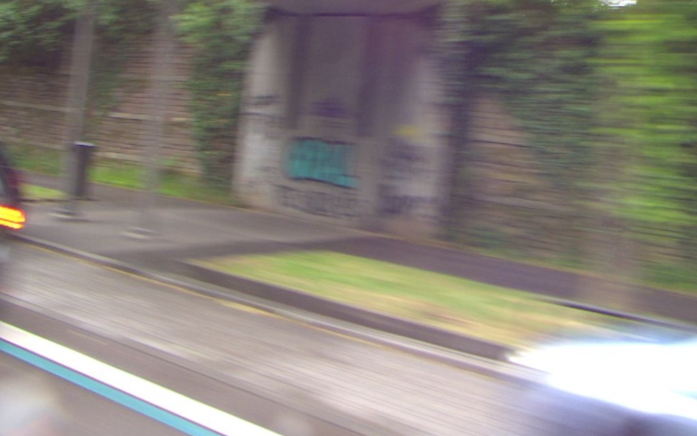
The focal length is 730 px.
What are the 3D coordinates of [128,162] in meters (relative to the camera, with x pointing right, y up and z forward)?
(-5.95, 1.50, 20.66)

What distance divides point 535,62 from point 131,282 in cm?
826

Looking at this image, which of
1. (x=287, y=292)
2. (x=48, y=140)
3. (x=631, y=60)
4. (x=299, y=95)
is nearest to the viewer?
(x=631, y=60)

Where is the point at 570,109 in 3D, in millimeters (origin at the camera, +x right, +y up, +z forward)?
(4052, 1889, 12800)

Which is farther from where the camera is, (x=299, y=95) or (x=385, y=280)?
(x=299, y=95)

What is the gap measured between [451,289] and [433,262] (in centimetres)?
272

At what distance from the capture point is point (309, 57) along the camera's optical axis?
51.8ft

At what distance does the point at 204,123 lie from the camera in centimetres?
1888

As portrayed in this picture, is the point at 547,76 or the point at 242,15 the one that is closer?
the point at 547,76

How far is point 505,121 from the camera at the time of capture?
1371 centimetres

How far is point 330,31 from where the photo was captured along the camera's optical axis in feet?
50.7

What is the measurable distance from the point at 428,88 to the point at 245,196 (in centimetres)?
548

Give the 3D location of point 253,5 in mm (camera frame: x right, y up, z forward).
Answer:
(-2313, 5044, 18095)

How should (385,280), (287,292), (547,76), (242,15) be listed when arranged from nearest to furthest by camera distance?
(287,292) < (385,280) < (547,76) < (242,15)

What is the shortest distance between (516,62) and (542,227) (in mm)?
3153

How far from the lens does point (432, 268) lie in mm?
11083

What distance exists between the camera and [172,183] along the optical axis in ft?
61.1

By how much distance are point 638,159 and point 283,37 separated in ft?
36.8

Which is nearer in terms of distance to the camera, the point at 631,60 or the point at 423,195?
the point at 631,60

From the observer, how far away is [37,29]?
24.7 meters

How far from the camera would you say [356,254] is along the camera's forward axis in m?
11.8

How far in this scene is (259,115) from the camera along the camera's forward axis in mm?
17212

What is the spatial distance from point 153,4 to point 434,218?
8.87 metres
